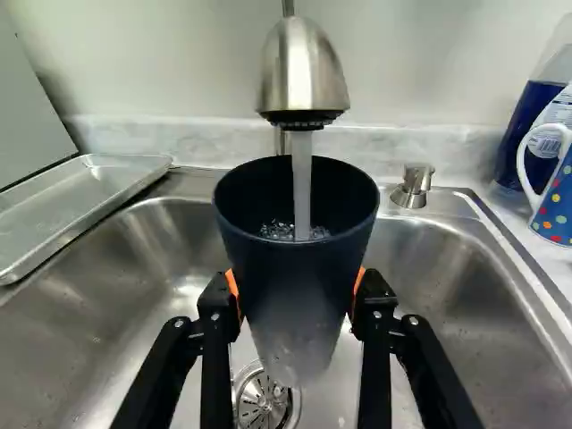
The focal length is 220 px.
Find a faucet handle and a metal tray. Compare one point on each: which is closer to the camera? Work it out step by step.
Faucet handle: at (414, 187), depth ≈ 32.3 cm
Metal tray: at (85, 201), depth ≈ 35.6 cm
Compare the depths: 32.3 < 35.6
Closer: faucet handle
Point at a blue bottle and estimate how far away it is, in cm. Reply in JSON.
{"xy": [526, 124], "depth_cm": 27.5}
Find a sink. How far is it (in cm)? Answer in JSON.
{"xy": [171, 260], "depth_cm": 41.7}
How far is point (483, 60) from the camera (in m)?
0.308
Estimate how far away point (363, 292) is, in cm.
12.3
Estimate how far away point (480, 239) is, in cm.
27.7
